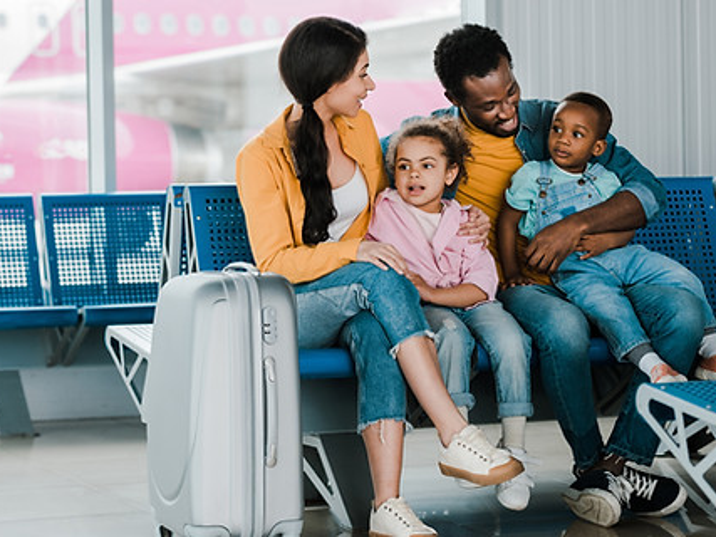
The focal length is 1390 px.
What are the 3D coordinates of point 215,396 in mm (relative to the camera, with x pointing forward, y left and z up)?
(3205, 330, -297)

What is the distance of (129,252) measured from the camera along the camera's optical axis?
6456mm

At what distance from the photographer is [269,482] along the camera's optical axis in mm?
3244

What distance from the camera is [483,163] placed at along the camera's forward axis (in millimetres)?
4274

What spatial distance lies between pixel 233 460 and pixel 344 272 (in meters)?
0.61

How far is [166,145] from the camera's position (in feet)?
23.2

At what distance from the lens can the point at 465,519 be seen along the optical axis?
3947 mm

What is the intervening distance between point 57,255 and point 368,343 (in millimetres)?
3214

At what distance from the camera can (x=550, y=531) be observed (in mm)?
3726

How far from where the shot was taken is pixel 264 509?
127 inches

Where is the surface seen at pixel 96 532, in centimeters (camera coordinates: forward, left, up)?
(380, 72, -73)

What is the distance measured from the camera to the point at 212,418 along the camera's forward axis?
320 cm

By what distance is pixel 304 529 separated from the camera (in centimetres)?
385

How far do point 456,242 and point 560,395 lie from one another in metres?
0.51

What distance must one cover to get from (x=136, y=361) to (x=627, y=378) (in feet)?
4.85

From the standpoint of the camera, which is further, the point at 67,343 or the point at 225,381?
the point at 67,343

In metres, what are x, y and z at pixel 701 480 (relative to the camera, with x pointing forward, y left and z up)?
(2.59, -0.64, -0.39)

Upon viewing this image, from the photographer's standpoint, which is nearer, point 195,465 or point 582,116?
point 195,465

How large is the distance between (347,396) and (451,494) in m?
0.76

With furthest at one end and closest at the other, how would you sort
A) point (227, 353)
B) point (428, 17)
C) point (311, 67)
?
point (428, 17) > point (311, 67) > point (227, 353)

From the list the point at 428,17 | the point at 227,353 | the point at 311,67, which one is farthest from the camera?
the point at 428,17

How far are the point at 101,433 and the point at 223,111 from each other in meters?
1.97

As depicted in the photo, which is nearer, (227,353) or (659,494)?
(227,353)
